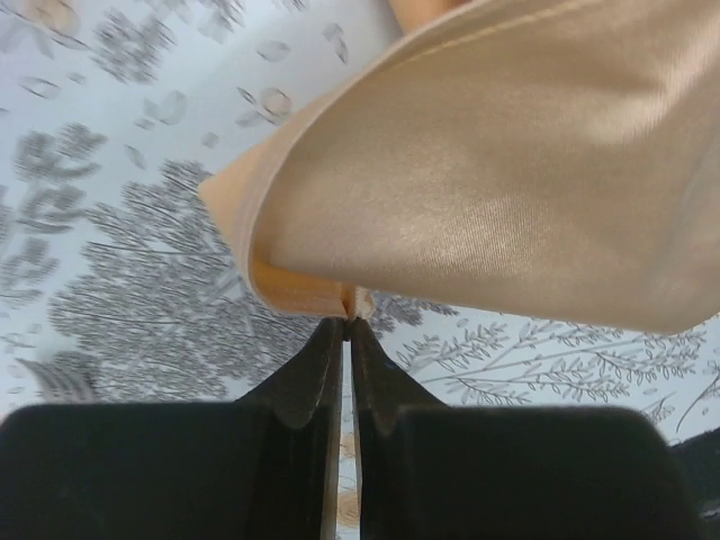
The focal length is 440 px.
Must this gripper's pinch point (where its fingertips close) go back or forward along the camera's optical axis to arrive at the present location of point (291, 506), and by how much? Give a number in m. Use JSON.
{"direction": "back", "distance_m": 0.087}

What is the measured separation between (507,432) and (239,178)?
12.3 centimetres

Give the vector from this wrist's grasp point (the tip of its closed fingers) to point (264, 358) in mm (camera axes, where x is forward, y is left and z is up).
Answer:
(37, 35, -18)

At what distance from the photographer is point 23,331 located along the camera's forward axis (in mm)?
178

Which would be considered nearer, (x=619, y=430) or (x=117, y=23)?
(x=619, y=430)

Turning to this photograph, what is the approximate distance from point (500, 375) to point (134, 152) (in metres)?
0.17

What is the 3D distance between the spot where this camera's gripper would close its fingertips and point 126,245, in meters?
0.09

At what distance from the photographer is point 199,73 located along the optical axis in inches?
5.08

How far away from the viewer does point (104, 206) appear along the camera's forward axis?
5.92 inches

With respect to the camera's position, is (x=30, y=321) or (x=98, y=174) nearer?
(x=98, y=174)

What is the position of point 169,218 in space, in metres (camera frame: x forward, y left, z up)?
(0.153, 0.063, 0.019)

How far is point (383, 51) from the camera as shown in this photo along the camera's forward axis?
0.413 ft

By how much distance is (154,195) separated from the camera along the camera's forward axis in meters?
0.15

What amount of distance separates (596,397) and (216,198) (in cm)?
18.5

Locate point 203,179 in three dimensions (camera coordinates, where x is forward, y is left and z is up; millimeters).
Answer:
(145, 49, 31)

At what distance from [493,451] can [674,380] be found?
0.705 ft

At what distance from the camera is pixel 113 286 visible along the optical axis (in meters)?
0.17

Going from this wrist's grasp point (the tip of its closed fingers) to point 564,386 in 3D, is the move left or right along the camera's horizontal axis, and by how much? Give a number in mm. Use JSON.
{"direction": "right", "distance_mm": 97}

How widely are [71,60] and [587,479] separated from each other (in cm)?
15.7

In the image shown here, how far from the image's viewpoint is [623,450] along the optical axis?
0.103 feet

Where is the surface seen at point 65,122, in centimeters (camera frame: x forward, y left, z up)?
(13.6, 8.9, 4.7)

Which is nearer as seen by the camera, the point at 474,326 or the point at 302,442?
the point at 302,442

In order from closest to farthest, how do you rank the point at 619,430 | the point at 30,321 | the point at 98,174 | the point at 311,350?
the point at 619,430 → the point at 311,350 → the point at 98,174 → the point at 30,321

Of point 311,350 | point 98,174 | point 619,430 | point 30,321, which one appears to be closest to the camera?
point 619,430

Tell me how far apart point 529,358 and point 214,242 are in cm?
13.7

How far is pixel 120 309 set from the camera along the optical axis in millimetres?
173

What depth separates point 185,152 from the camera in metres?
0.14
